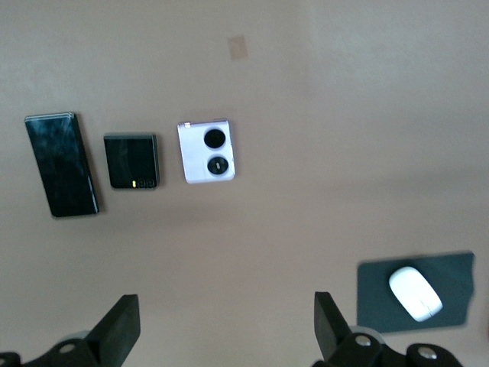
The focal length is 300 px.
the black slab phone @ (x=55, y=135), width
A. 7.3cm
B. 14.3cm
A.
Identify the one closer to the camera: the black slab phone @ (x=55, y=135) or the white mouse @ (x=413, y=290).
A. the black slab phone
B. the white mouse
A.
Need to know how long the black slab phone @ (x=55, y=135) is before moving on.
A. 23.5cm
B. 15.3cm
B.
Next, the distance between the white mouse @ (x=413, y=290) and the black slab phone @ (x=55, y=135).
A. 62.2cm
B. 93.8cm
A.
